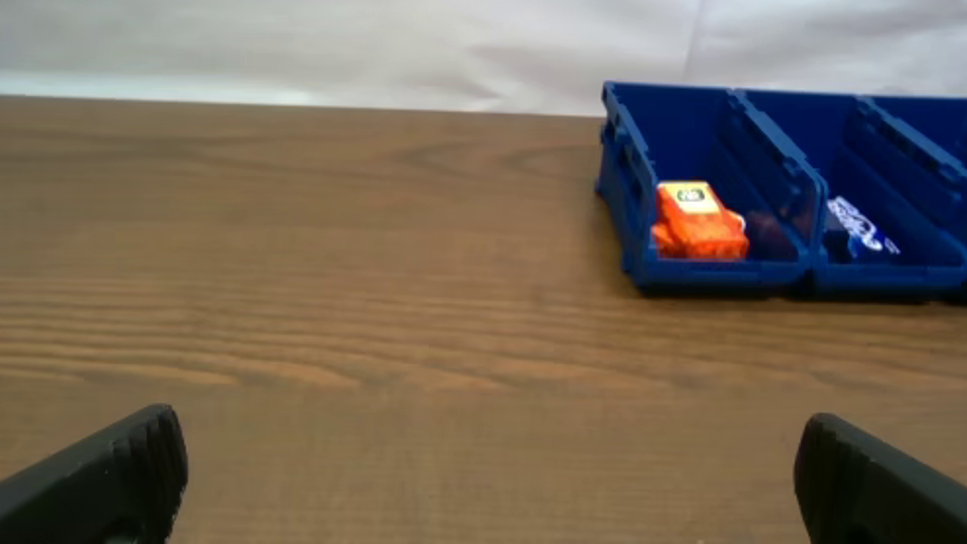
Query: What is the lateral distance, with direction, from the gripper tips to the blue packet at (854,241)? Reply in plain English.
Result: To be in line with the blue packet at (854,241), the fingertips should slide 21.7 centimetres to the right.
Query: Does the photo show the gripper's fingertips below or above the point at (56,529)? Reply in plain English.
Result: In the photo, the gripper's fingertips are above the point at (56,529).
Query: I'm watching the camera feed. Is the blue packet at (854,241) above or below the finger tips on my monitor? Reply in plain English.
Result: In the shot, the blue packet at (854,241) is above the finger tips.
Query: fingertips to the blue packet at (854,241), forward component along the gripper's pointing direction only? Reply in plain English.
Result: Looking down the gripper's axis, the fingertips are behind the blue packet at (854,241) by 28.9 centimetres.
